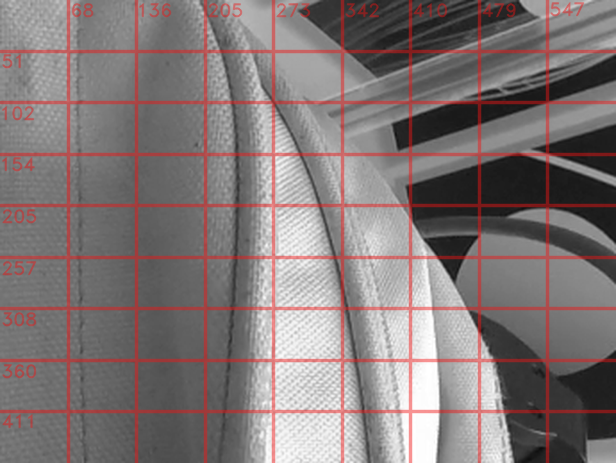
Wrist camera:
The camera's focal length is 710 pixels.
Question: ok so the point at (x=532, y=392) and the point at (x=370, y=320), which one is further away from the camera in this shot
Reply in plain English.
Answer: Between the point at (x=370, y=320) and the point at (x=532, y=392), the one that lies farther from the camera is the point at (x=532, y=392).

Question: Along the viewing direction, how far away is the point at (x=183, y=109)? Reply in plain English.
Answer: Looking through the camera, the point at (x=183, y=109) is about 4.3 inches away.

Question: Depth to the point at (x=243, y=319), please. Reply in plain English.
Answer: The point at (x=243, y=319) sits 3.7 inches from the camera.

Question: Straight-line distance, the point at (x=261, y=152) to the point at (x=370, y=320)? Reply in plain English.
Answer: The real-world distance between the point at (x=261, y=152) and the point at (x=370, y=320) is approximately 1.4 inches.

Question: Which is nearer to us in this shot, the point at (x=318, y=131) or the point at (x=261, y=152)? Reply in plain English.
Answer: Depth-wise, of the point at (x=318, y=131) and the point at (x=261, y=152), the nearer is the point at (x=261, y=152).

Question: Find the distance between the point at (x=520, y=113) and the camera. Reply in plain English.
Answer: The camera depth at the point at (x=520, y=113) is 31.8 inches.

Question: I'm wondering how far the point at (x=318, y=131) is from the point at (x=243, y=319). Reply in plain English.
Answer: From the point at (x=243, y=319) to the point at (x=318, y=131) it is 1.8 inches.

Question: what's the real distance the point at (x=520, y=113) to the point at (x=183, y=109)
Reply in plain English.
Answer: The real-world distance between the point at (x=520, y=113) and the point at (x=183, y=109) is approximately 29.4 inches.

